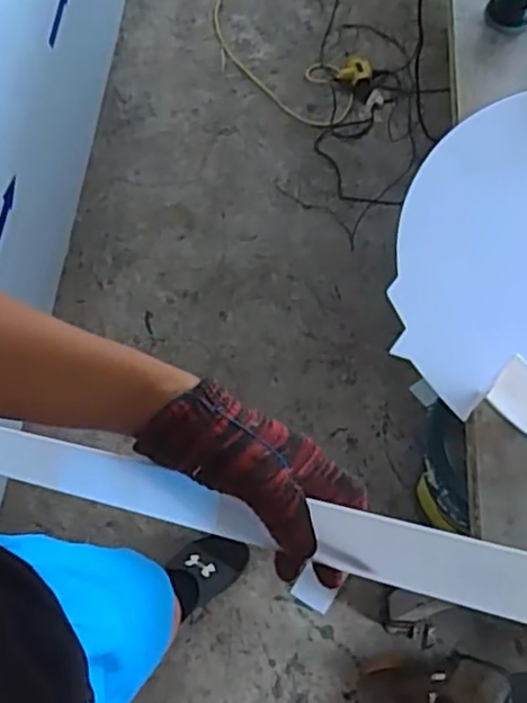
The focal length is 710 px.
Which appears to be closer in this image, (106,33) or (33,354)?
(33,354)

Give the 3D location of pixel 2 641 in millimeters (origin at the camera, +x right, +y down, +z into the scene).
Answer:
(-154, 172, 419)

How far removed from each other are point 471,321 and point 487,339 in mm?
41

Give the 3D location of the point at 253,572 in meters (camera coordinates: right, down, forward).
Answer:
(-0.018, 0.445, 1.411)

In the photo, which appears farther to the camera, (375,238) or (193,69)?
(193,69)

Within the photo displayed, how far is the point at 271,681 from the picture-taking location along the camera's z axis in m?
1.334

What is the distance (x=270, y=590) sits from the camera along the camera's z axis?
54.98 inches

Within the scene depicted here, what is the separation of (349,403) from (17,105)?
3.613 ft

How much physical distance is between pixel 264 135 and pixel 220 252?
0.354 meters

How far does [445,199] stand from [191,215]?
78.0cm

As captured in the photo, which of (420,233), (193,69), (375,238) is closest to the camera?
(420,233)

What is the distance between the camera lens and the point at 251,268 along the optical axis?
1.727 metres

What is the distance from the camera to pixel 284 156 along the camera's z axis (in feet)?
6.096

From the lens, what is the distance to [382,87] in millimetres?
1983

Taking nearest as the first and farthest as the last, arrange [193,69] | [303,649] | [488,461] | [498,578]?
[498,578] → [488,461] → [303,649] → [193,69]

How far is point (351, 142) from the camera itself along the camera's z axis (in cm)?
189.6

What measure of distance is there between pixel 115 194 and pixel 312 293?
0.547 m

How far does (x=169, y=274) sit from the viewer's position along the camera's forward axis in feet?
5.651

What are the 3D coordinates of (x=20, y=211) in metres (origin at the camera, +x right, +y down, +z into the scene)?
(-0.596, -0.344, 1.805)

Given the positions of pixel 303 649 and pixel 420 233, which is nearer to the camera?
pixel 420 233

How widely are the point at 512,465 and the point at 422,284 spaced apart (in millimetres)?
541

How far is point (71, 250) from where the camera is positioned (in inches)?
70.49

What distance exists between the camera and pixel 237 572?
1.382 meters
